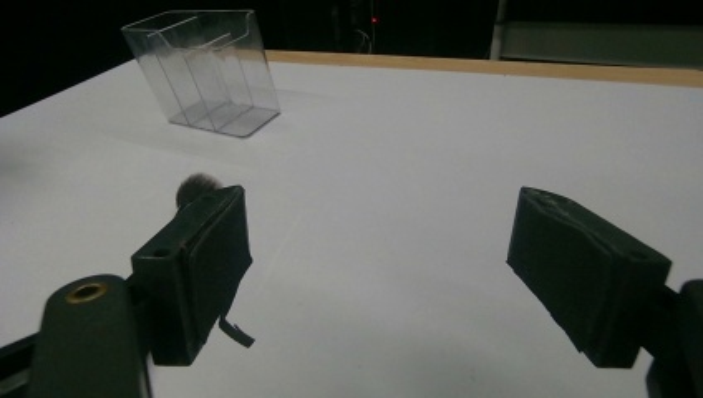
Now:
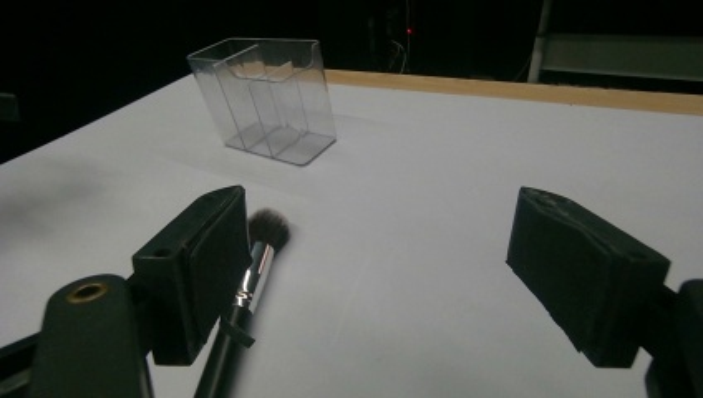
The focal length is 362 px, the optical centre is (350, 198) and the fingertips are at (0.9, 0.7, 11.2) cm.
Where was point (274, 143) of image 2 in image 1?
[217, 118]
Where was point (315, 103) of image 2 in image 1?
[257, 75]
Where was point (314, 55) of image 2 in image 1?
[249, 24]
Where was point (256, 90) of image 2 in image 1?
[193, 60]
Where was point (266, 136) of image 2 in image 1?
[209, 113]
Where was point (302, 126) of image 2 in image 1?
[246, 101]
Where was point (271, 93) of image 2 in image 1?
[209, 64]
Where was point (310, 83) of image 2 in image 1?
[249, 52]
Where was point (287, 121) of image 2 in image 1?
[229, 96]
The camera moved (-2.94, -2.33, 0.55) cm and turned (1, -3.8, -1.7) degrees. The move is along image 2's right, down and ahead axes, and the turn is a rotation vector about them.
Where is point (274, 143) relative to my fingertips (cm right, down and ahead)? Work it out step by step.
Match in image 1: (217, 118)
Lens distortion: small
With the camera's turn undone = (217, 118) rotated by (-1, 3.8, 1.7) degrees = (246, 123)
Shift in x = 246 - 274 = -28 px
Pixels from centre = 246 - 350 = -104 px
Depth = (focal length · move right - pixels from centre · move ahead) / shift = (362 · (-2.94) - (-104) · 0.55) / (-28) = (-1064.28 - (-57.2)) / (-28) = -1007.08 / (-28) = 36.0 cm
Right of the camera = (x - centre x) · depth / focal length = (274 - 350) · 36.0 / 362 = -7.6 cm
Down from the camera = (y - centre y) · depth / focal length = (143 - 198) · 36.0 / 362 = -5.5 cm
Offset = (right, down, depth) - fingertips = (-7.6, -5.5, 36.0) - (0.9, 0.7, 11.2) = (-8.5, -6.2, 24.8) cm
Between the fingers? no
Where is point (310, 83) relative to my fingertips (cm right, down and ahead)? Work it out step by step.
Match in image 1: (249, 52)
Lens distortion: small
With the camera's turn undone = (249, 52) rotated by (-1, 3.8, 1.7) degrees = (279, 59)
Shift in x = 279 - 310 = -31 px
Pixels from centre = 279 - 350 = -71 px
Depth = (focal length · move right - pixels from centre · move ahead) / shift = (362 · (-2.94) - (-71) · 0.55) / (-31) = (-1064.28 - (-39.05)) / (-31) = -1025.23 / (-31) = 33.1 cm
Right of the camera = (x - centre x) · depth / focal length = (310 - 350) · 33.1 / 362 = -3.7 cm
Down from the camera = (y - centre y) · depth / focal length = (83 - 198) · 33.1 / 362 = -10.5 cm
Offset = (right, down, depth) - fingertips = (-3.7, -10.5, 33.1) - (0.9, 0.7, 11.2) = (-4.6, -11.2, 21.9) cm
Between the fingers? no
